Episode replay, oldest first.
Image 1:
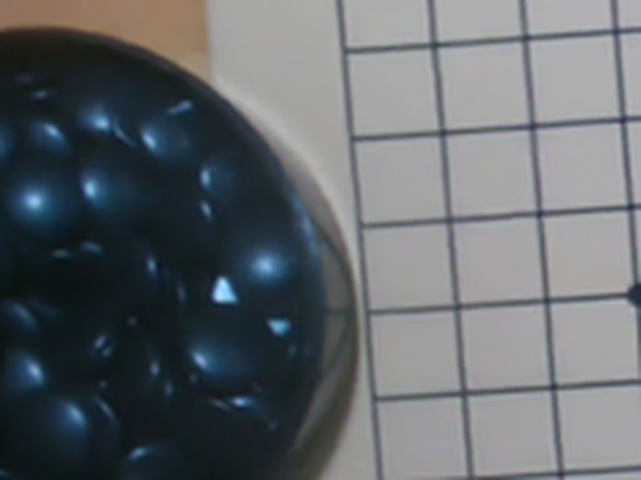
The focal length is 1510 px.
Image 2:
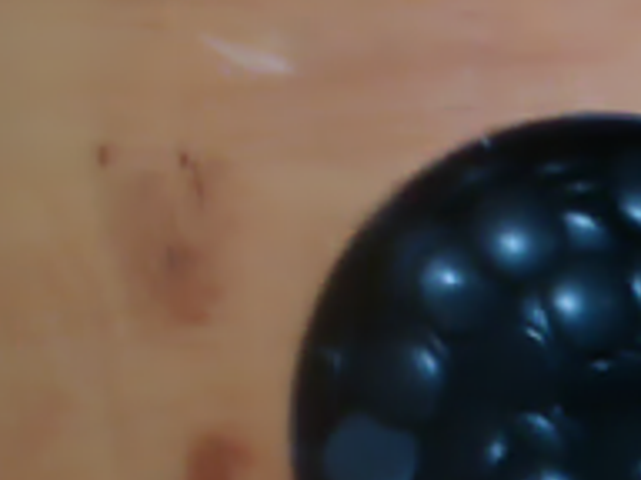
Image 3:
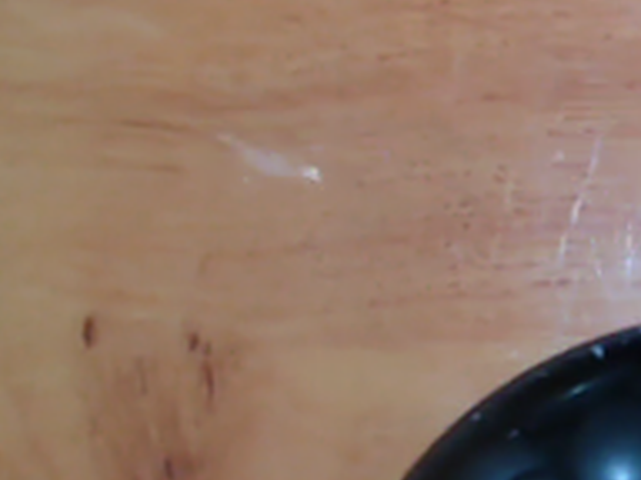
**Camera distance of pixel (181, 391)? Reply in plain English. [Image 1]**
The camera is 37.2 cm from pixel (181, 391).

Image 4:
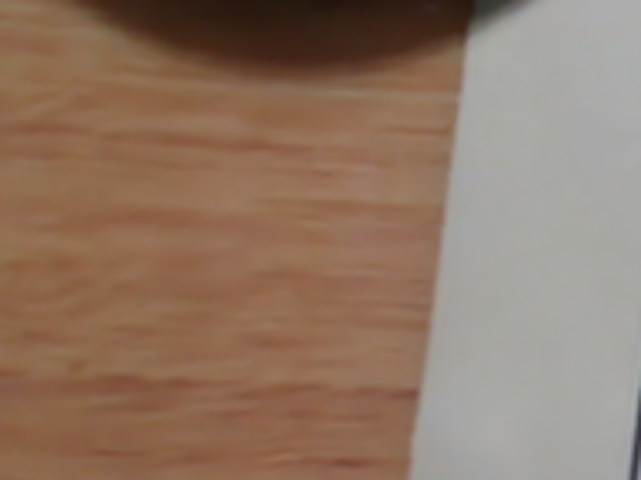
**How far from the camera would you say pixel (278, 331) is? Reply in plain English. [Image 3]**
I'd say 28.4 cm.

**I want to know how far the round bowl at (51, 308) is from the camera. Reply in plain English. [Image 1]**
Somewhere near 38.2 cm.

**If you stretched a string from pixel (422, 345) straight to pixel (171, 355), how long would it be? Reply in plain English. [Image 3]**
Straight line: 4.6 cm.

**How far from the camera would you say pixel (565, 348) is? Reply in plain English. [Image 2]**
31.5 cm or so.

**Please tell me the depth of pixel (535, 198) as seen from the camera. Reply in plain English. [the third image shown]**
27.5 cm or so.

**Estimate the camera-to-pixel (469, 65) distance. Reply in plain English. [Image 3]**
The camera is 28.1 cm from pixel (469, 65).

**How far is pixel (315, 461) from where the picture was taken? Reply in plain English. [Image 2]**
The depth is 32.3 cm.

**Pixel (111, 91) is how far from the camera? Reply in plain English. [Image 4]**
It's about 26.1 cm away.

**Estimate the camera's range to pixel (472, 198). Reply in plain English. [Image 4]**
Depth: 24.1 cm.

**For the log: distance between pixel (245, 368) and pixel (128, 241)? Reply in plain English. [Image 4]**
Roughly 2.8 cm.

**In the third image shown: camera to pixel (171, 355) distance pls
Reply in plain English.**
Estimated at 28.9 cm.

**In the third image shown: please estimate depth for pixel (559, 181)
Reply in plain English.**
It's roughly 27.4 cm from the lens.

